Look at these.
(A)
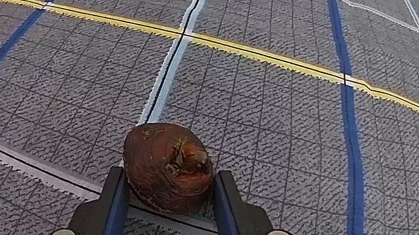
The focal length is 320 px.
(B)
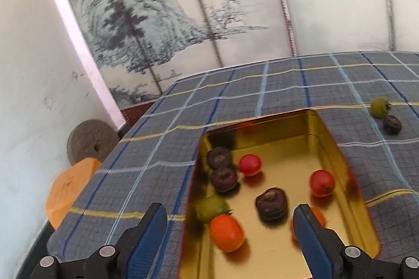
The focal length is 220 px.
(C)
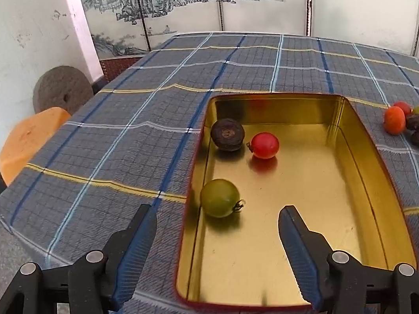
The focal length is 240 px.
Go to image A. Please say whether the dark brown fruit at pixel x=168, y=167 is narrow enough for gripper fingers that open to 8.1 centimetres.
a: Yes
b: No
a
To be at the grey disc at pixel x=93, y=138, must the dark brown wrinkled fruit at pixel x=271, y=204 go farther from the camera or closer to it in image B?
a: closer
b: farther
b
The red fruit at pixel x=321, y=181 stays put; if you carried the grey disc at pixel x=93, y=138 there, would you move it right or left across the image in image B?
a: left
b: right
b
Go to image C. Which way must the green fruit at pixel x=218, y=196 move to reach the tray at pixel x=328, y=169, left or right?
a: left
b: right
b
